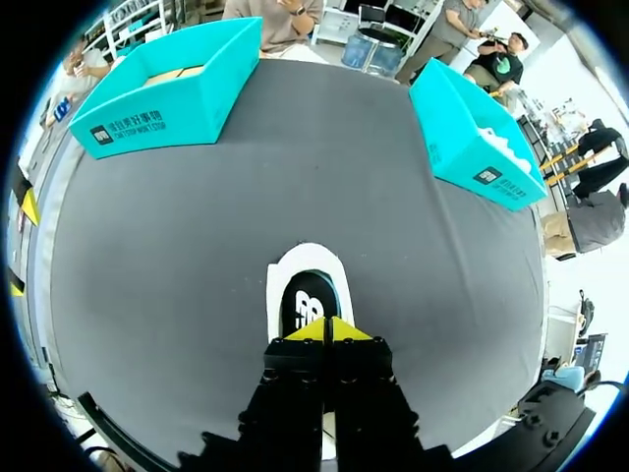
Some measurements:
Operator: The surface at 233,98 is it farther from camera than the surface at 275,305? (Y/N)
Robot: Y
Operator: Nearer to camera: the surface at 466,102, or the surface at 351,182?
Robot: surface at 351,182
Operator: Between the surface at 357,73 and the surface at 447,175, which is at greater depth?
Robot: surface at 357,73
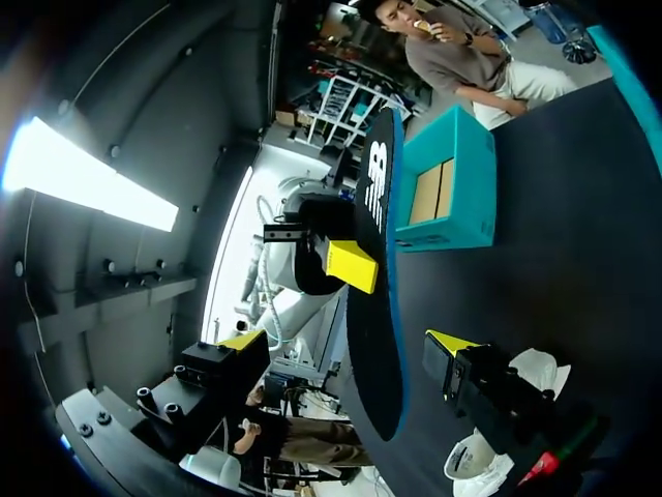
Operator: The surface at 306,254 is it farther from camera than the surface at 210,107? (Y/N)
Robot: N
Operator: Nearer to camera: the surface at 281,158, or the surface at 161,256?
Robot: surface at 161,256
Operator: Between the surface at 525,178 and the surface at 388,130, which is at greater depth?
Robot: surface at 525,178
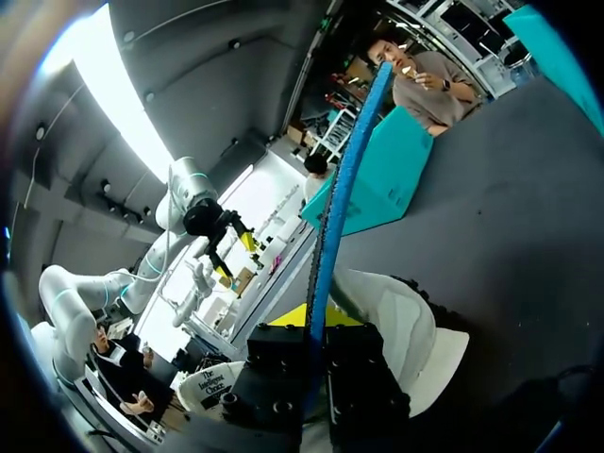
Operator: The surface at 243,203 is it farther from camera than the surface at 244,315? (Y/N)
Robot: Y
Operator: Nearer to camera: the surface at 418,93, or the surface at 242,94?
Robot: surface at 418,93
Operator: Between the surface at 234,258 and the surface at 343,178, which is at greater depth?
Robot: surface at 234,258
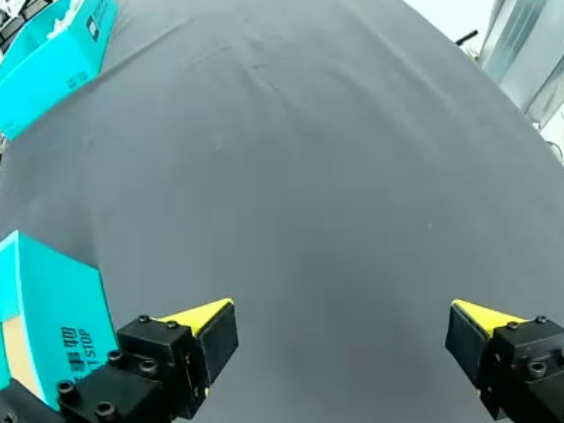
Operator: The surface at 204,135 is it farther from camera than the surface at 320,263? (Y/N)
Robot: Y
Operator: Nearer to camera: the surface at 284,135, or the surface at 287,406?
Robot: surface at 287,406
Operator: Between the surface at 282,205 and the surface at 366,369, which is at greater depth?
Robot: surface at 282,205
